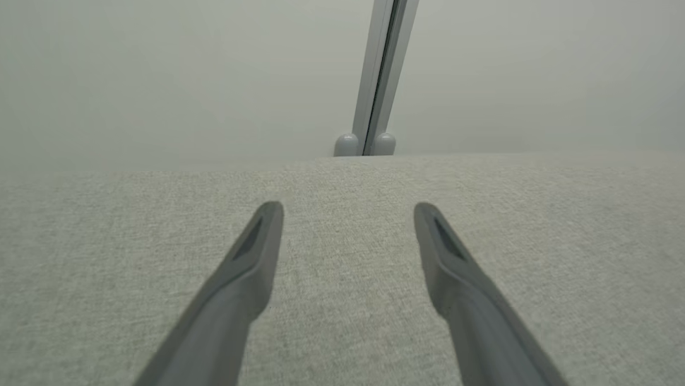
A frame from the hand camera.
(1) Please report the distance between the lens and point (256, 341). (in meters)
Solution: The depth is 0.137 meters.
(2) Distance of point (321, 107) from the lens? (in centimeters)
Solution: That's 53.9 centimeters.
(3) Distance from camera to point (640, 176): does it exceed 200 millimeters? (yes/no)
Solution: yes
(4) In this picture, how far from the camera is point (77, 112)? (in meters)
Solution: Looks like 0.454 meters.
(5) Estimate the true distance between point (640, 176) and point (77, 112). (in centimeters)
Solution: Roughly 65.7 centimeters.
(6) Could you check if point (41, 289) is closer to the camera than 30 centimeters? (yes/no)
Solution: yes
